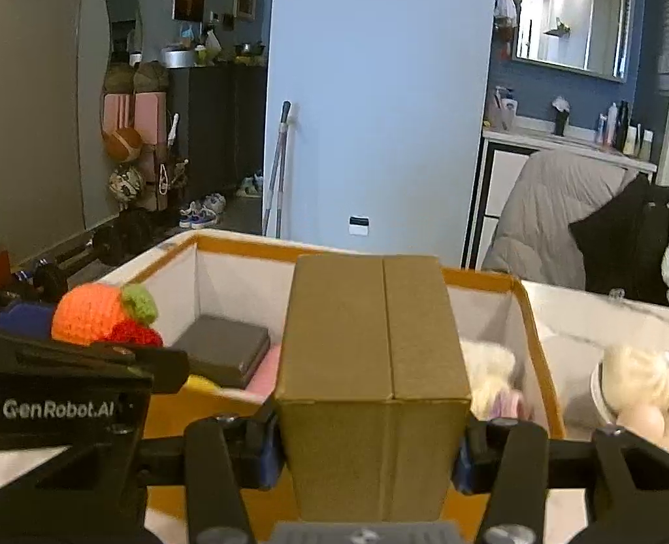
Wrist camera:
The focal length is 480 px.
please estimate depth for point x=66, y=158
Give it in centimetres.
235
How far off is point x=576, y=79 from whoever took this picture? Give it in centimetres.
209
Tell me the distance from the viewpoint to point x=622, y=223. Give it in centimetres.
83
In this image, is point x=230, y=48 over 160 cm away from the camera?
yes
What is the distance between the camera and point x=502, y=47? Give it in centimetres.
208
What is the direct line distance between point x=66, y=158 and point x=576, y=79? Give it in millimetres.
2694
